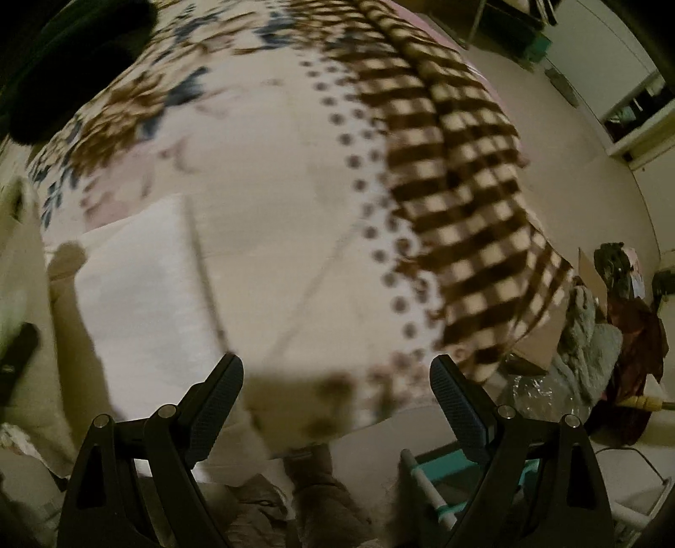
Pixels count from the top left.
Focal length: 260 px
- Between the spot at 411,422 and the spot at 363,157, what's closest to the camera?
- The spot at 363,157
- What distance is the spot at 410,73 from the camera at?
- 14.0 centimeters
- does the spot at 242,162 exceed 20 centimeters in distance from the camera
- No
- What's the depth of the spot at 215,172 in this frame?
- 12.7 centimeters
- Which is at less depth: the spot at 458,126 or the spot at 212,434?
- The spot at 212,434
